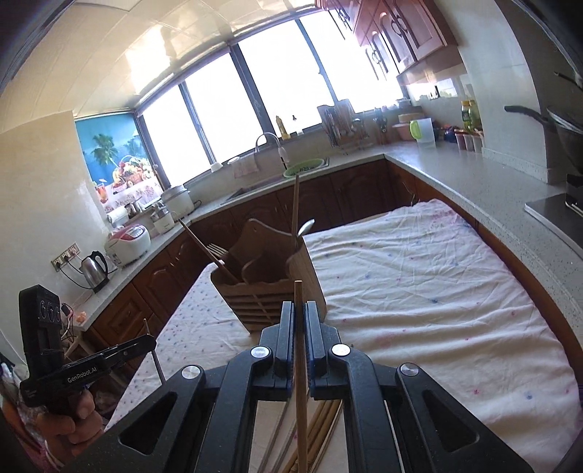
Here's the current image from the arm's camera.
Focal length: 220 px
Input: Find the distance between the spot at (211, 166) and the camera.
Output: 196.1 centimeters
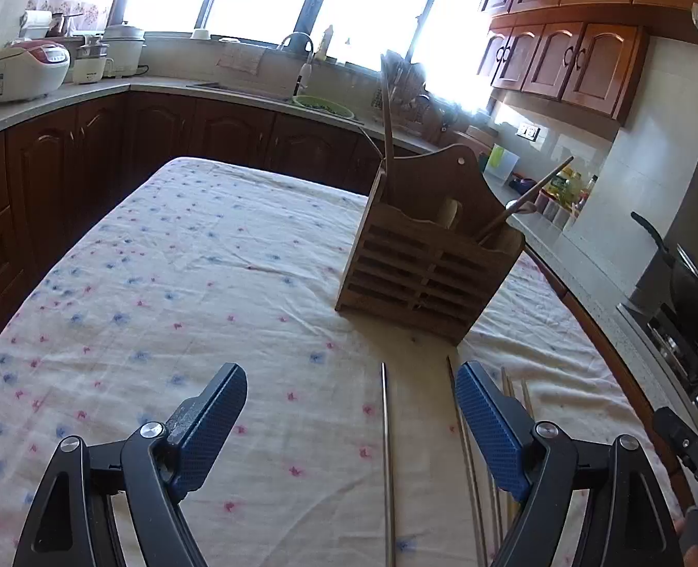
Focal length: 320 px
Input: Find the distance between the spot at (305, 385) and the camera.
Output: 22.9 centimeters
